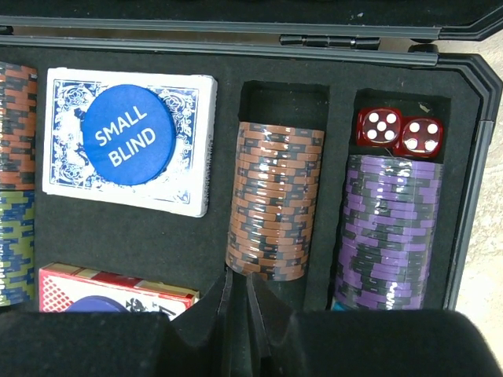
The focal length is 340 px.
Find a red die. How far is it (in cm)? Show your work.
Location: (379, 119)
Endpoints: (377, 146), (380, 107)
Apparent span = sqrt((380 - 377)**2 + (146 - 107)**2) = 39 px
Real span ~ 1.8 cm
Distance from the camera = focal length * real span / apparent span = 340 * 1.8 / 39 = 15.7 cm
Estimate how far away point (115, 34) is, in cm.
17.2
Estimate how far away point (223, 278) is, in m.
0.128
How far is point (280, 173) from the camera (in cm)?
14.5
